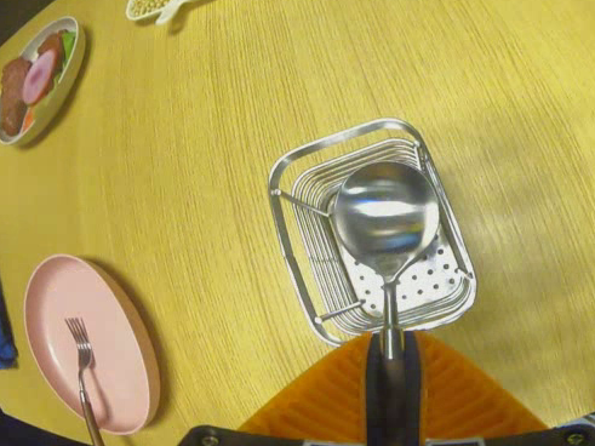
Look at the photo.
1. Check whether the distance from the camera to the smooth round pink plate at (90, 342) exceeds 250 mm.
Yep
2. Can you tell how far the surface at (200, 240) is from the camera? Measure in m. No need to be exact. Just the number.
0.32
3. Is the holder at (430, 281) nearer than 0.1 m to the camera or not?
Nope
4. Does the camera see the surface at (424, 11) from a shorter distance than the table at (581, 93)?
Nope
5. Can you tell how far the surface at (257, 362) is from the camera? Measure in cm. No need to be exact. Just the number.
29
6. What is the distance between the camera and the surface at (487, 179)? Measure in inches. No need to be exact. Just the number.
10
